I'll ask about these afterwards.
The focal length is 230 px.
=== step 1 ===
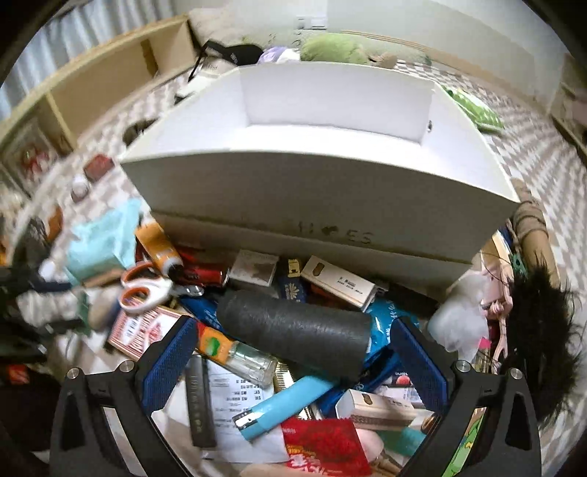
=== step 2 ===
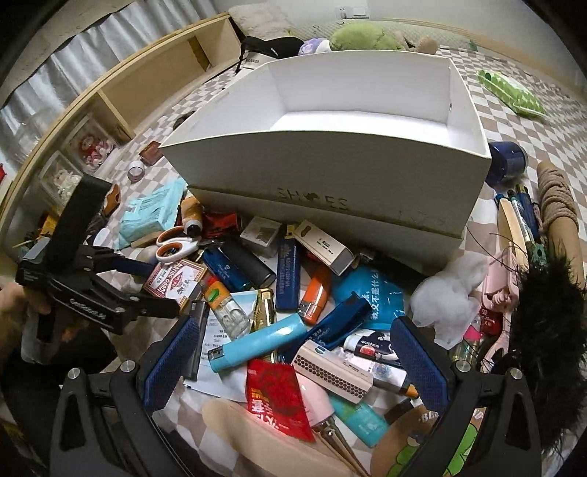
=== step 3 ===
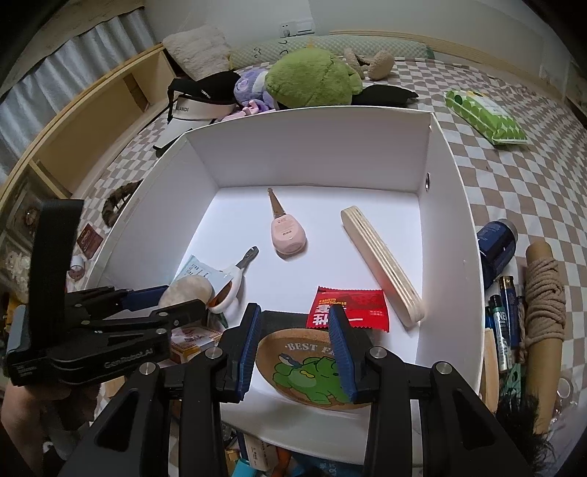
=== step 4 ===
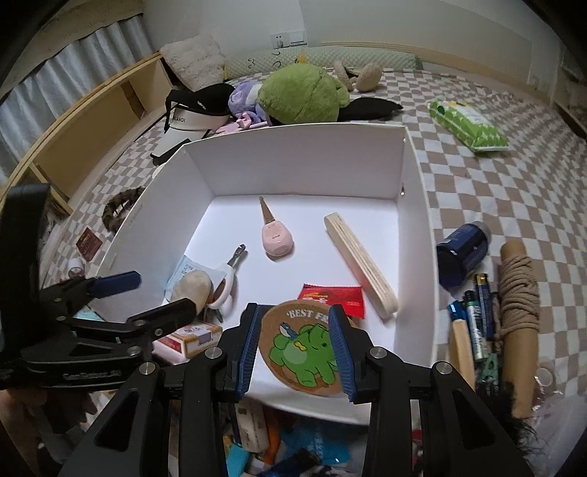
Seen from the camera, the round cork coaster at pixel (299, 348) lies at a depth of 17.3 centimetres.
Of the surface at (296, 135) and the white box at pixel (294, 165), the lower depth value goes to the surface at (296, 135).
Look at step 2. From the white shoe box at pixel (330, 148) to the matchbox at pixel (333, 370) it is 13.8 centimetres.
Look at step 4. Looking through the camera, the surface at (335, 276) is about 24.9 centimetres away.
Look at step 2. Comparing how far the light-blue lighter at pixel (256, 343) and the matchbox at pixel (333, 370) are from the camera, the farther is the light-blue lighter.
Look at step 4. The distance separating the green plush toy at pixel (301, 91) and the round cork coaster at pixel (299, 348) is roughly 38.8 centimetres.
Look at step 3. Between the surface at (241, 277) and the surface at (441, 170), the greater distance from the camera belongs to the surface at (241, 277).
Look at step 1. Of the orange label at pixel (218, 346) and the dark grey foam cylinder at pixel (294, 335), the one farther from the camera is the orange label.
